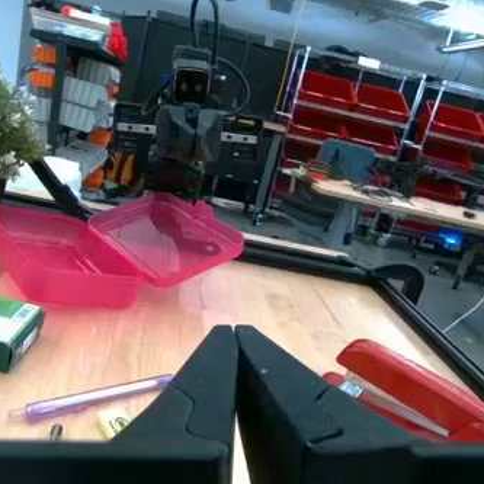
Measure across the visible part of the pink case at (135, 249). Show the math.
True span ~ 28.7 cm
Edges: (0, 259), (243, 242)
Span in pixels = sqrt((243 - 0)**2 + (259 - 242)**2) = 244 px
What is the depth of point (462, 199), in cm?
399.8
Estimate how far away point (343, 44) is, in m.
4.338
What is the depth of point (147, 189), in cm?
73.4
